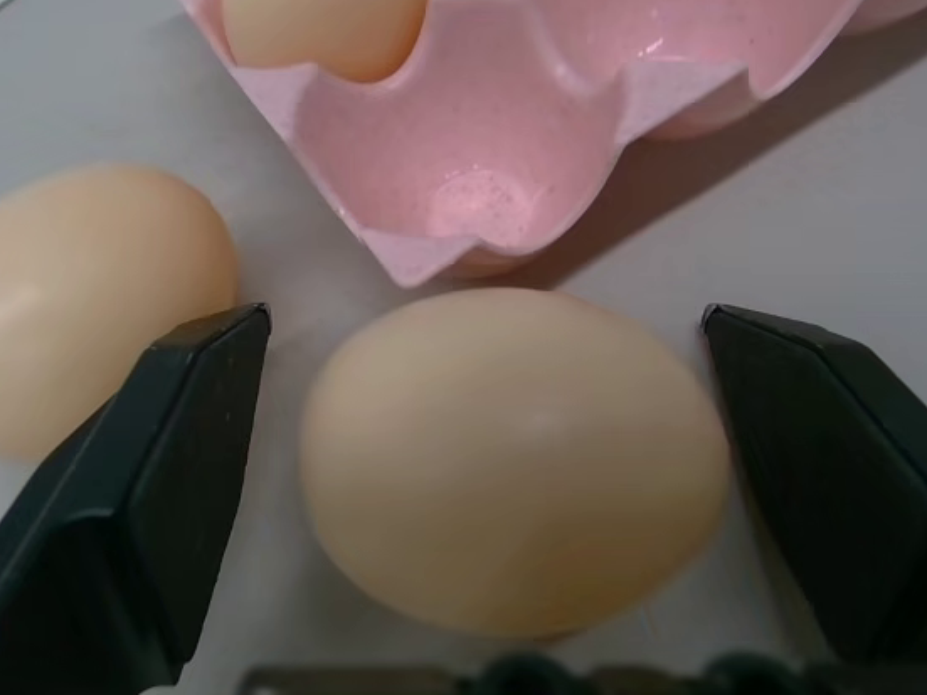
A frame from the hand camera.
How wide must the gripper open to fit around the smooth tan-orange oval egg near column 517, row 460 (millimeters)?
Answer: ~49 millimeters
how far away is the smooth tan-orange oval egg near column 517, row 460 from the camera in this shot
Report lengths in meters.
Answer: ~0.068 meters
